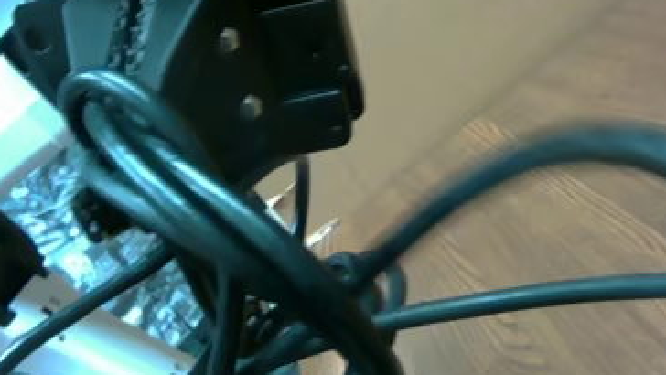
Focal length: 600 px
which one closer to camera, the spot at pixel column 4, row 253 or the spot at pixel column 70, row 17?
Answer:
spot at pixel column 70, row 17
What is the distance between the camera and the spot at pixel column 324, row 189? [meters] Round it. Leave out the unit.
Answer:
1.02
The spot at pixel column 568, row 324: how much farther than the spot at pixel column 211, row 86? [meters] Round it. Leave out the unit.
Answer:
0.39
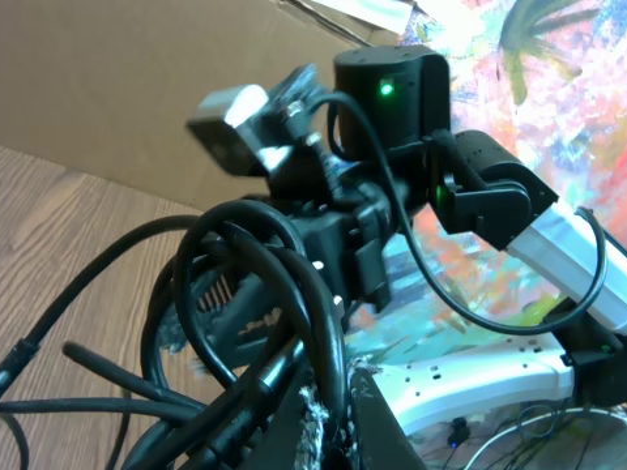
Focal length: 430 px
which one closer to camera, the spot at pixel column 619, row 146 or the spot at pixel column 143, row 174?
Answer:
spot at pixel column 143, row 174
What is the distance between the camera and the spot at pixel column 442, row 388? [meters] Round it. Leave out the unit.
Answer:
0.40
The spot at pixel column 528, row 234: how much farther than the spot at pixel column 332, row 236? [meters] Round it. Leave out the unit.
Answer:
0.09
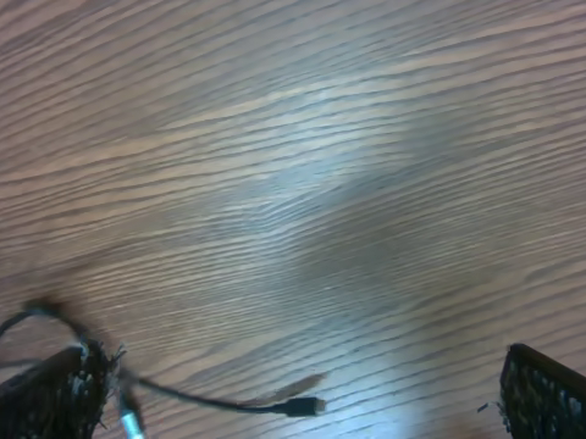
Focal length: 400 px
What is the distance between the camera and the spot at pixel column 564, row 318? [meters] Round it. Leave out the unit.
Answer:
0.26
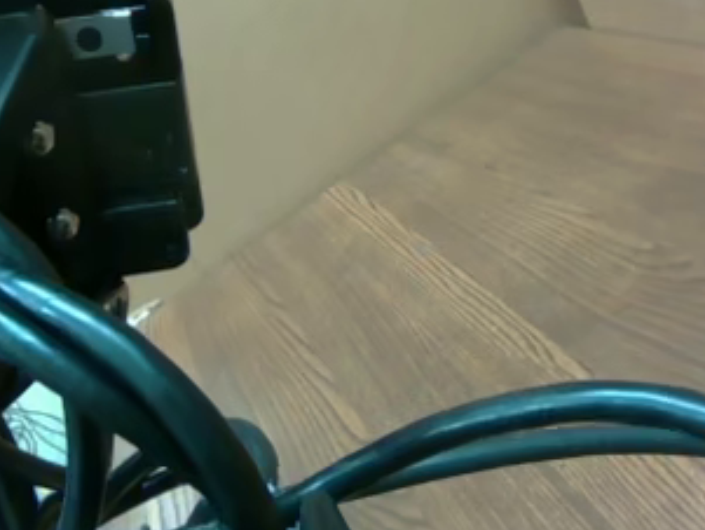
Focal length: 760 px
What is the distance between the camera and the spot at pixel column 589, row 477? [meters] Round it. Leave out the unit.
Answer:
0.51
